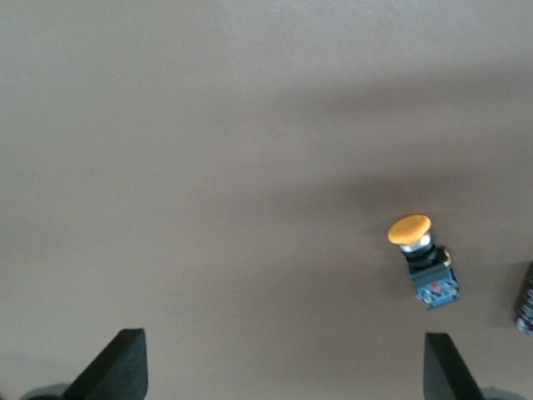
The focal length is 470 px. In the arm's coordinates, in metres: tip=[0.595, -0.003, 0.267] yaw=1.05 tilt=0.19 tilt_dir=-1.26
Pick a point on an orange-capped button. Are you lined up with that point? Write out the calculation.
Orange-capped button: at (423, 258)
Going straight down, the gripper lands at: (344, 162)
Offset right in the picture ≈ 0.069 m
Offset up in the picture ≈ -0.079 m
Picture right, in the arm's axes = (cos(yaw), sin(yaw)) = (cos(1.05), sin(1.05)) = (0.498, 0.867)
Picture up, in the arm's axes = (-sin(yaw), cos(yaw)) = (-0.867, 0.498)
Move = offset right × picture right + offset up × picture up = 0.069 × (0.498, 0.867) + (-0.079) × (-0.867, 0.498) = (0.103, 0.020) m
Target = tip + move = (0.595, -0.003) + (0.103, 0.020) = (0.698, 0.017) m
Distance to move = √(0.103² + 0.020²) = 0.105 m
Lined up (within 0.02 m)? 0.105 ≥ 0.02, so no
